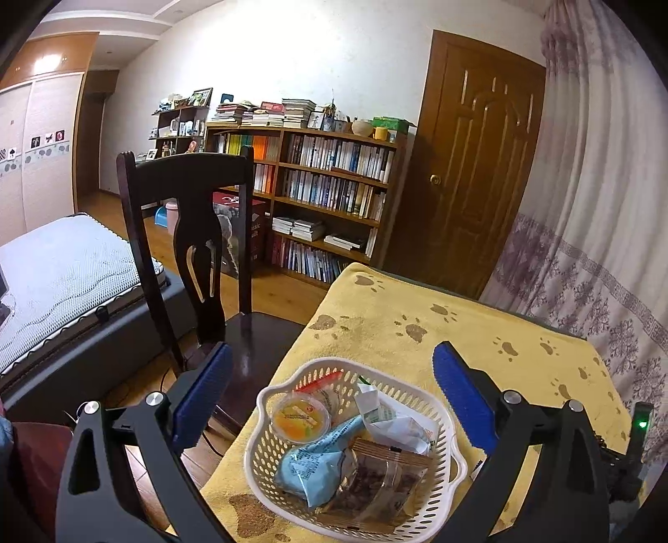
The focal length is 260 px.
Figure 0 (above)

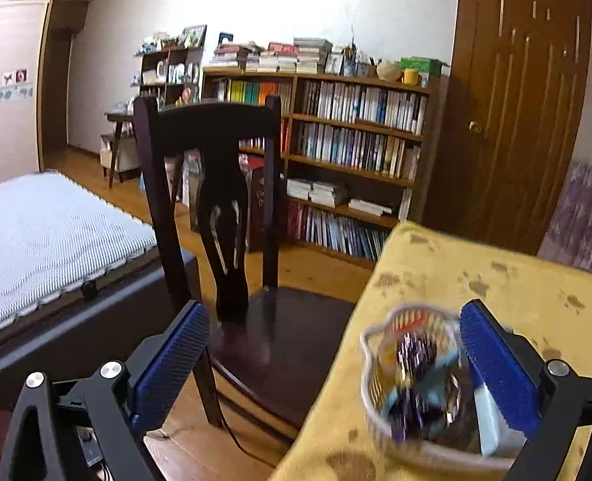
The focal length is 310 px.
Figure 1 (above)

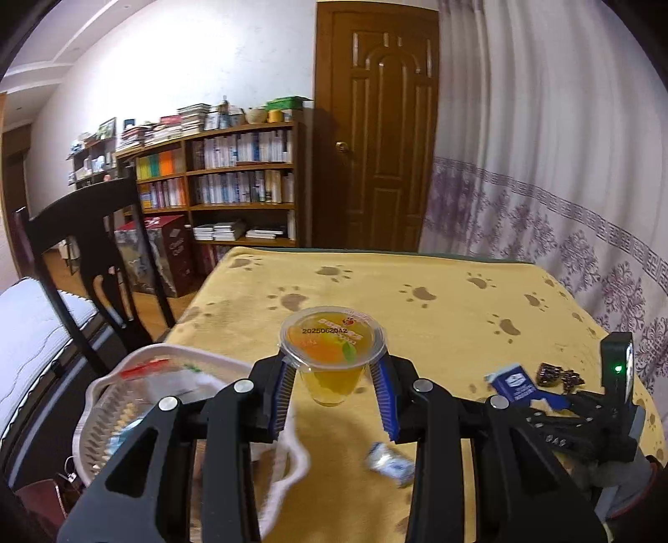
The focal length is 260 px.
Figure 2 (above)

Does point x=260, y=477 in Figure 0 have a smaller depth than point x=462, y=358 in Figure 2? yes
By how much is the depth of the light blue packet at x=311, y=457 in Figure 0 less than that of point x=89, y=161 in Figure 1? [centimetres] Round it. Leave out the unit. 335
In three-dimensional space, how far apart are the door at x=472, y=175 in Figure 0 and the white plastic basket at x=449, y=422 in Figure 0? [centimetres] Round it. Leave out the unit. 169
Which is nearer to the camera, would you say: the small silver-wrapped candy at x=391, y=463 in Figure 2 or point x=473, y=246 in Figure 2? small silver-wrapped candy at x=391, y=463 in Figure 2
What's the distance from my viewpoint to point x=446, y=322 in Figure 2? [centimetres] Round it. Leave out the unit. 37
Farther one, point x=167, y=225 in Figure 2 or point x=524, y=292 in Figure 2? point x=167, y=225 in Figure 2
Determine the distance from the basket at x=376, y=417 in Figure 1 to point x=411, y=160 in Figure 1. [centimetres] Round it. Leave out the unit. 161
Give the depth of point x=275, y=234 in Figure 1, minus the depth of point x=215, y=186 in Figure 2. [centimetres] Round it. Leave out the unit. -70
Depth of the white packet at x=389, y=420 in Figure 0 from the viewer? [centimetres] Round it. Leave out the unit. 19
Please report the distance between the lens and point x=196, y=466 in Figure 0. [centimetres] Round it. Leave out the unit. 62
